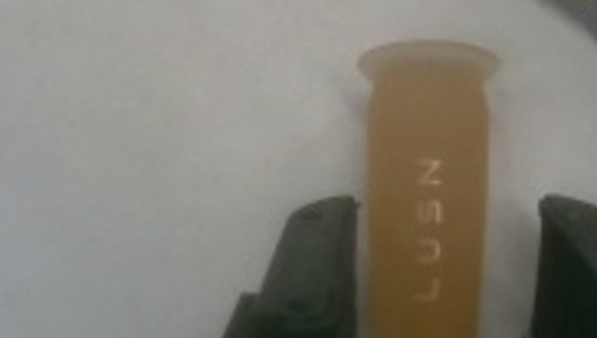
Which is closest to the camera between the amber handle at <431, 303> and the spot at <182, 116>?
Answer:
amber handle at <431, 303>
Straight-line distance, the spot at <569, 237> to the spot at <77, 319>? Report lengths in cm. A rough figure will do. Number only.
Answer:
8
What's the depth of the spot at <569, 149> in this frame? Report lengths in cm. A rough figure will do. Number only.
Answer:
11
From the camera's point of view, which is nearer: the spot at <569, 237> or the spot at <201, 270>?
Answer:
spot at <569, 237>
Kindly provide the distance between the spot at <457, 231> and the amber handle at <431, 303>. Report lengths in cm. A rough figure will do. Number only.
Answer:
1
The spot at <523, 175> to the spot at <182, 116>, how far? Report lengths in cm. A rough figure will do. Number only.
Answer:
6
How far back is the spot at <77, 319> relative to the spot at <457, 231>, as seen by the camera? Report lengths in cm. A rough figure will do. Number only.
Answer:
2
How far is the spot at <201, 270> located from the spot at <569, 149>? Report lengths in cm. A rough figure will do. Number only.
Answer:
6
